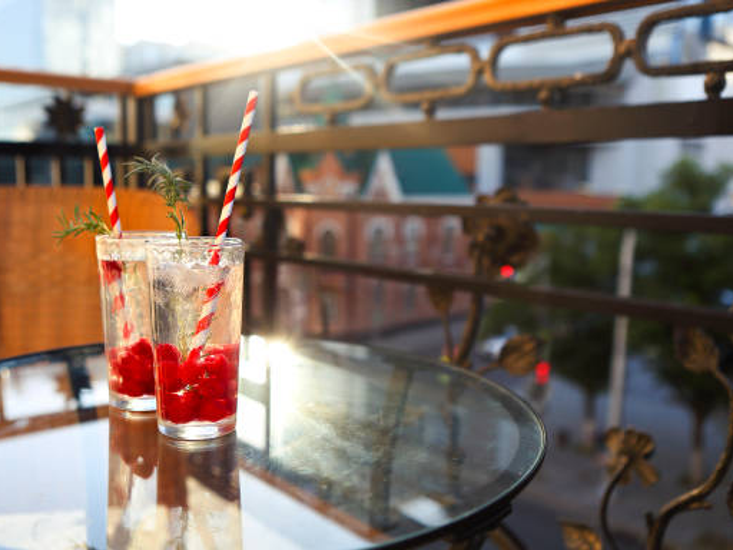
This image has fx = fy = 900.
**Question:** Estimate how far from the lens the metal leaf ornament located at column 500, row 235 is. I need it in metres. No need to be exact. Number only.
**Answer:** 1.06

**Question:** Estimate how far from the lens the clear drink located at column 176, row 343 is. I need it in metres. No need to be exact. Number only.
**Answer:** 0.63

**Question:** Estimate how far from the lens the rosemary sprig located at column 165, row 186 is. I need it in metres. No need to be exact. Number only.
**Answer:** 0.68

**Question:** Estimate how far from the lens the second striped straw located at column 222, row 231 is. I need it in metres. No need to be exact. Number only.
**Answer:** 0.65

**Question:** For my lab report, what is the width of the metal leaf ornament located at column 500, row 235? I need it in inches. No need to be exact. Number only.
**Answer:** 4

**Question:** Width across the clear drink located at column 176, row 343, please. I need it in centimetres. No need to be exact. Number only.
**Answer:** 6

